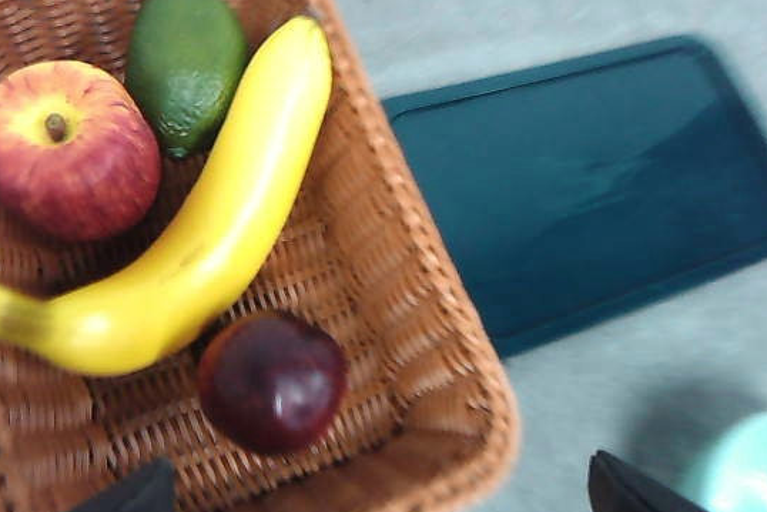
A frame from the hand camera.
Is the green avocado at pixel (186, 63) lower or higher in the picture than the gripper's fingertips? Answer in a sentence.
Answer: The green avocado at pixel (186, 63) is higher in the picture.
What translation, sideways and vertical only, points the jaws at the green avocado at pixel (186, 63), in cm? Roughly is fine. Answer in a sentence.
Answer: Pointing the fingers straight at the green avocado at pixel (186, 63) calls for a shift of 9 cm to the left and 8 cm up.
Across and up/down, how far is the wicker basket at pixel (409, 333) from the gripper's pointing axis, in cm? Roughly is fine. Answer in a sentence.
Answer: The in-plane displacement from the gripper axis to the wicker basket at pixel (409, 333) amounts to 1 cm to the right and 4 cm down.
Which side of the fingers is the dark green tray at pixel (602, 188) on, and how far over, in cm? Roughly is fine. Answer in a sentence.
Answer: The left/right gap between the gripper fingers and the dark green tray at pixel (602, 188) measures 13 cm to the right.
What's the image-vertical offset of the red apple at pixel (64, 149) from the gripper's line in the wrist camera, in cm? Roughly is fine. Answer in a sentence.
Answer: The vertical component of the red apple at pixel (64, 149)'s offset from the gripper axis, in the wrist image, is 4 cm up.
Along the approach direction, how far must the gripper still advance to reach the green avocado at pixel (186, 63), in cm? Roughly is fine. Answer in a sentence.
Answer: Looking down the gripper's axis, the fingertips are behind the green avocado at pixel (186, 63) by 21 cm.
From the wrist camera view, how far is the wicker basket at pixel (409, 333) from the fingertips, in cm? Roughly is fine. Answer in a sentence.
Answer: The wicker basket at pixel (409, 333) is located 18 cm from the end effector's fingertips.
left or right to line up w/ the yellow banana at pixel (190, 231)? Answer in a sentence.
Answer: With respect to the fingers, the yellow banana at pixel (190, 231) is located on the left.
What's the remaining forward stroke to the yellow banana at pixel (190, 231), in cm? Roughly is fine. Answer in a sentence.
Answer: The axial distance from the jaws to the yellow banana at pixel (190, 231) is 17 cm.
